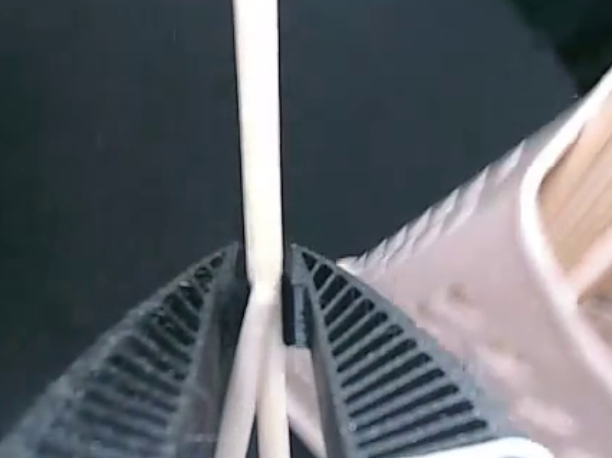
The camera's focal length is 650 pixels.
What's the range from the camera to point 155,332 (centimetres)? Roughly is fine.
10 centimetres

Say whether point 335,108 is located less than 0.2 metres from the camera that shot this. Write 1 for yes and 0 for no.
0

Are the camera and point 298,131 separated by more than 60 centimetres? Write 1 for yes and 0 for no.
0

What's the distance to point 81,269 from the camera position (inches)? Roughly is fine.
9 inches

